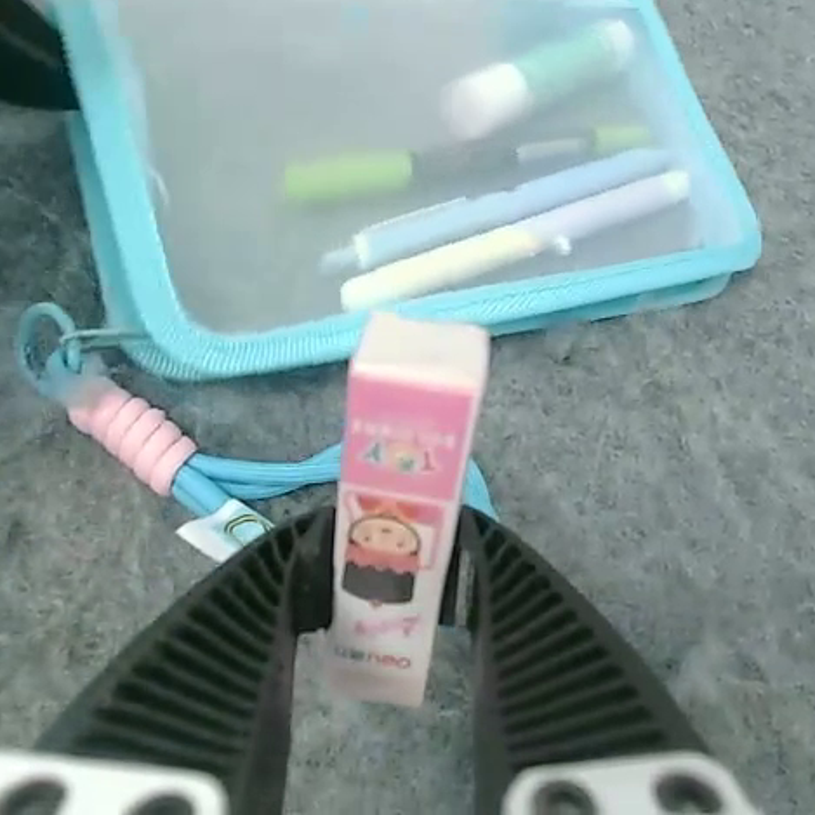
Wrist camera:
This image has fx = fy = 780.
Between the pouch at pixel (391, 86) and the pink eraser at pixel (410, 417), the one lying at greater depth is the pouch.
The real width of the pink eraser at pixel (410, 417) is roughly 0.02 m.
